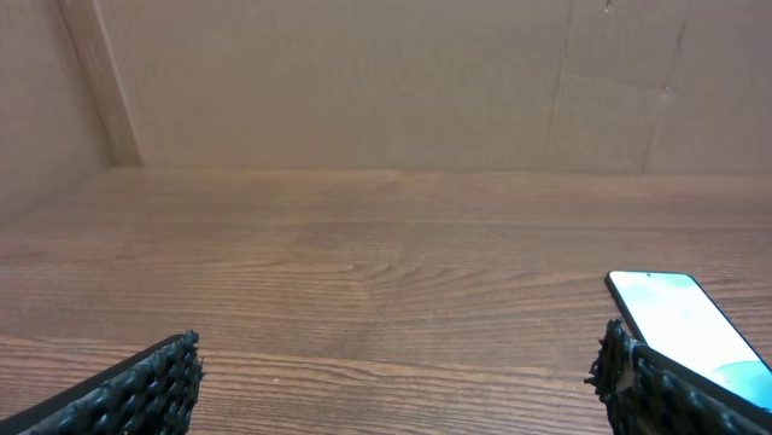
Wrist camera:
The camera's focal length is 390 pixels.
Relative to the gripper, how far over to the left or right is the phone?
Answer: Around 23.7 centimetres to the right.
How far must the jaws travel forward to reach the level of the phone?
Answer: Estimated 18.2 centimetres.
